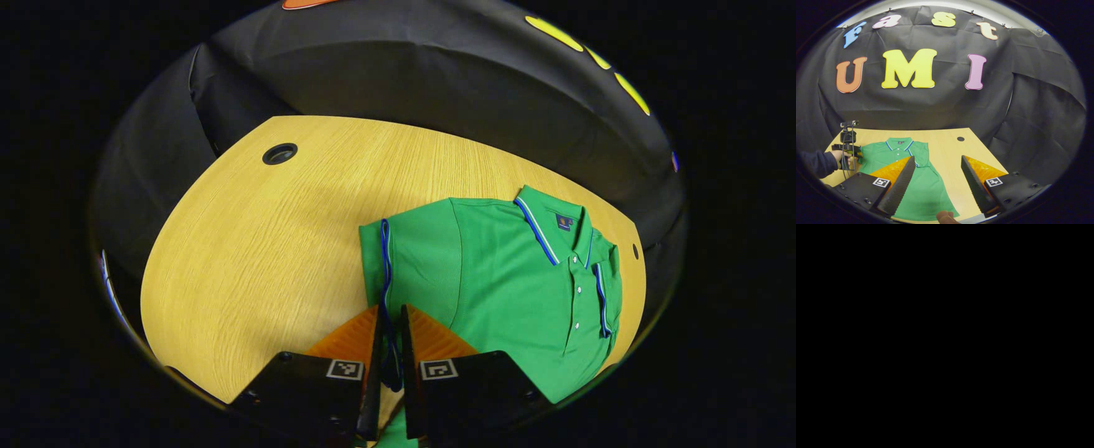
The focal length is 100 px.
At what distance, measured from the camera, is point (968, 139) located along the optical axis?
65.7 cm

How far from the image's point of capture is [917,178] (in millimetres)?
314

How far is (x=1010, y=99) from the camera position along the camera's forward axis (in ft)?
2.521

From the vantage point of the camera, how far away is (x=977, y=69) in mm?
639

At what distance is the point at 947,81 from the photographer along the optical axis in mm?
630

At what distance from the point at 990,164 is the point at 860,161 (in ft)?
2.201

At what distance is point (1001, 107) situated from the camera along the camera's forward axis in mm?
778

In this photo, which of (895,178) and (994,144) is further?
(994,144)

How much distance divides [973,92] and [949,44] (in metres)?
0.444

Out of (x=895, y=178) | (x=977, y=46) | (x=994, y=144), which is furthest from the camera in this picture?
(x=994, y=144)

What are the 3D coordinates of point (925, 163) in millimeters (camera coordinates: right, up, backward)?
(-84, -272, -403)

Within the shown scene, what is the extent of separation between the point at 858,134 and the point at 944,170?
634mm

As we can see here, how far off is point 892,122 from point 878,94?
9.62 inches

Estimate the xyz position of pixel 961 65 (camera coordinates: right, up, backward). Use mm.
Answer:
(119, 367, -614)

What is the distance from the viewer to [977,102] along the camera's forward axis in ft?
2.414

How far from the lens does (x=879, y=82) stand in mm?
514

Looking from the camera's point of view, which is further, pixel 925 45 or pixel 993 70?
pixel 993 70

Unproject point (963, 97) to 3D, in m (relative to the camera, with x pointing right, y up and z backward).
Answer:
(0.134, 0.116, -0.694)

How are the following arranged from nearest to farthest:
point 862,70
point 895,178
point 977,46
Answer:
point 895,178 → point 862,70 → point 977,46

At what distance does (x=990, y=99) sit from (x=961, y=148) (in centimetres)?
48.8

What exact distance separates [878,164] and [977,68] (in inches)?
35.21

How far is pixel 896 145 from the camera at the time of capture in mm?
498
